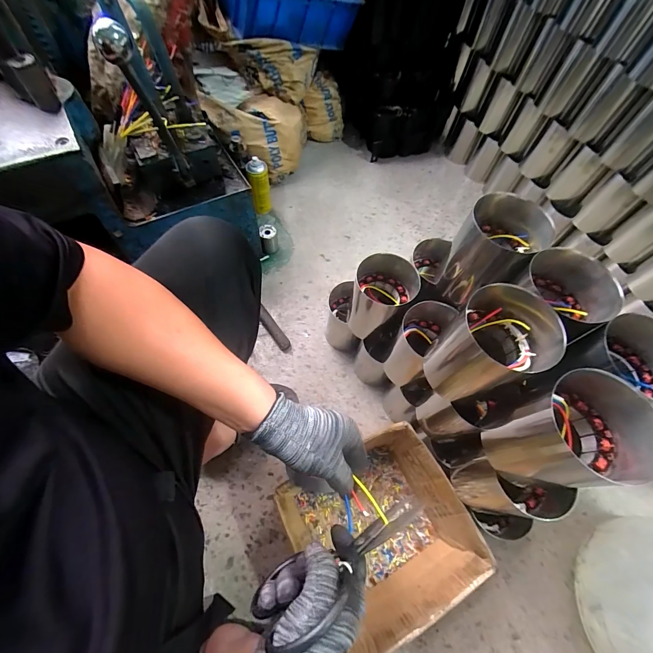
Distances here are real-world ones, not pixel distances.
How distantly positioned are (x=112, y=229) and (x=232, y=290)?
434 millimetres

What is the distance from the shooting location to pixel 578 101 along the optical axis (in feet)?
2.807

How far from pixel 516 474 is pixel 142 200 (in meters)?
0.877

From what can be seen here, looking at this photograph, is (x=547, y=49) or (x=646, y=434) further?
(x=547, y=49)

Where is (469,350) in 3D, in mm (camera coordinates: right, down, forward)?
(198, 33, 451)

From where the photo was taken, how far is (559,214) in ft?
3.268

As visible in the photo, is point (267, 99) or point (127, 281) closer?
point (127, 281)

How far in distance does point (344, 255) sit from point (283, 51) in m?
0.623

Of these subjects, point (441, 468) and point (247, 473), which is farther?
point (247, 473)

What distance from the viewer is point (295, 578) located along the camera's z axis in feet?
1.039

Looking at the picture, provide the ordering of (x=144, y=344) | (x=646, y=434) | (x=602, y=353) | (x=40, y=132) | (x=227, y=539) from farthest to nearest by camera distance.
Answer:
(x=227, y=539)
(x=40, y=132)
(x=602, y=353)
(x=646, y=434)
(x=144, y=344)

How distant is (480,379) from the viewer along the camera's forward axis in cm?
45.6

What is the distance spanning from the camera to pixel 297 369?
85.2cm

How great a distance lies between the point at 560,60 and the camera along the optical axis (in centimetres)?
86.0

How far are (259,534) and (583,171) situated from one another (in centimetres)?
123.9

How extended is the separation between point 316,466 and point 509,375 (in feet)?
0.883

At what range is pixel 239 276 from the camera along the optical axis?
415mm

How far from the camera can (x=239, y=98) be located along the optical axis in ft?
3.412

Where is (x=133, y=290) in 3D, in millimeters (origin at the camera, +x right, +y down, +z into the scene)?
(-192, -35, 325)

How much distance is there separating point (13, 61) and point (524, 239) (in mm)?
872

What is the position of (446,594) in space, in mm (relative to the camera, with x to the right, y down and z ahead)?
(202, 451, 549)

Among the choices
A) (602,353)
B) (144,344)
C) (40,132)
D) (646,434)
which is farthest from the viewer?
(40,132)

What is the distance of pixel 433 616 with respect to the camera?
526 mm
